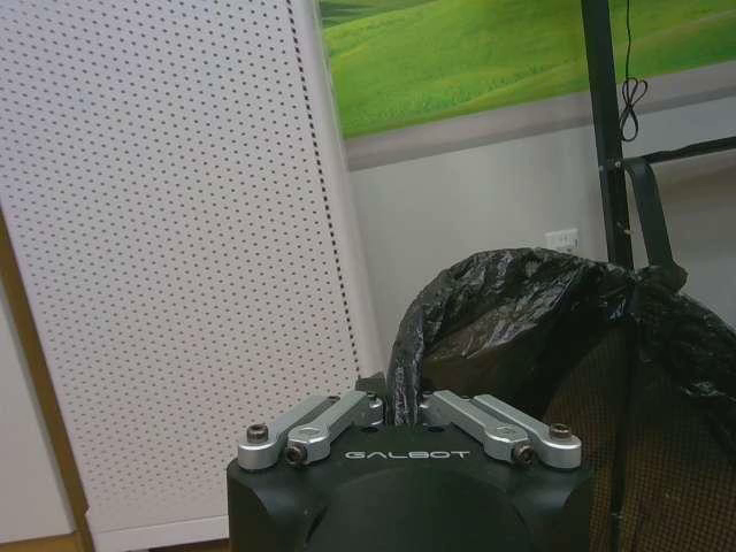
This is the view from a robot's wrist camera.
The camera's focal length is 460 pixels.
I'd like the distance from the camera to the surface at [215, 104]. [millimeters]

688 mm

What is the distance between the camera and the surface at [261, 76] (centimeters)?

67.9 cm

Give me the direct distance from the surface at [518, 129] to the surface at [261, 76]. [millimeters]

749 mm

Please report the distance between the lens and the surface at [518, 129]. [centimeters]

117.7 cm

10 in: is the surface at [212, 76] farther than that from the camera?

yes

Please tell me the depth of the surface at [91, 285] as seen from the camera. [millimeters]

745 mm

